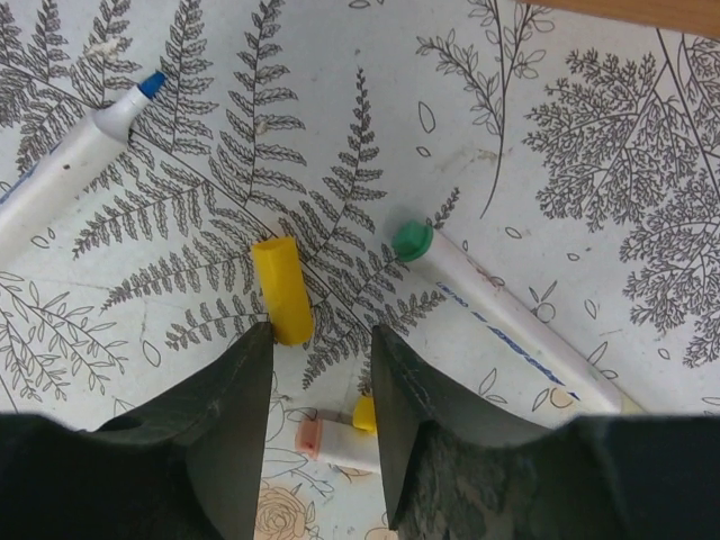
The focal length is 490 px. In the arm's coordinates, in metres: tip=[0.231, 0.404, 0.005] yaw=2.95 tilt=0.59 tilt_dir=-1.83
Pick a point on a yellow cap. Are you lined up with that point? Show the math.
Yellow cap: at (275, 252)
Going straight down, the gripper lands at: (320, 327)
Offset right in the picture ≈ -0.013 m
Offset up in the picture ≈ 0.026 m
Picture right, in the arm's axes = (cos(yaw), sin(yaw)) = (cos(2.95), sin(2.95)) = (-0.982, 0.190)
Picture up, in the arm's axes = (-sin(yaw), cos(yaw)) = (-0.190, -0.982)
Move = offset right × picture right + offset up × picture up = -0.013 × (-0.982, 0.190) + 0.026 × (-0.190, -0.982) = (0.008, -0.028) m
Target = tip + move = (0.231, 0.404) + (0.008, -0.028) = (0.239, 0.376) m
Length of the move = √(0.008² + (-0.028)²) = 0.029 m
Lined up (within 0.02 m)? 0.029 ≥ 0.02, so no
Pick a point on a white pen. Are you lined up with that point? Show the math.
White pen: at (43, 194)
Going straight down, the gripper lands at: (320, 327)
Offset right in the picture ≈ -0.073 m
Offset up in the picture ≈ 0.044 m
Picture right, in the arm's axes = (cos(yaw), sin(yaw)) = (cos(2.95), sin(2.95)) = (-0.982, 0.190)
Picture up, in the arm's axes = (-sin(yaw), cos(yaw)) = (-0.190, -0.982)
Move = offset right × picture right + offset up × picture up = -0.073 × (-0.982, 0.190) + 0.044 × (-0.190, -0.982) = (0.063, -0.057) m
Target = tip + move = (0.231, 0.404) + (0.063, -0.057) = (0.294, 0.347) m
Length of the move = √(0.063² + (-0.057)²) = 0.085 m
Lined up (within 0.02 m)? 0.085 ≥ 0.02, so no
